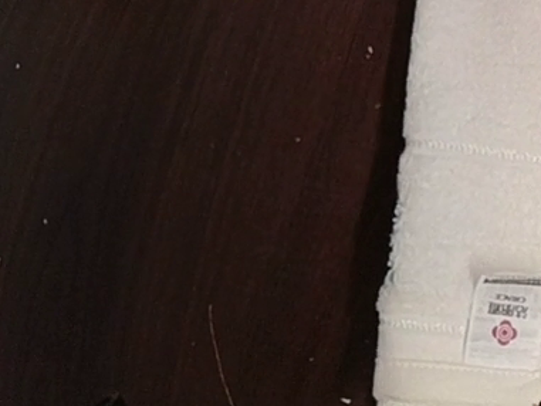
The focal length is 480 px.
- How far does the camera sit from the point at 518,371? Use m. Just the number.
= 0.162
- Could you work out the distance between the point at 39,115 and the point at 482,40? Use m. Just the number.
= 0.266
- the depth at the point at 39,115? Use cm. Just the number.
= 28.9
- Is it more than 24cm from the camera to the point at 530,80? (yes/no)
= No.
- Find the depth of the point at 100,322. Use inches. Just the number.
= 9.7
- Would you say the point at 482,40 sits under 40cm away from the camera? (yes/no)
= Yes.
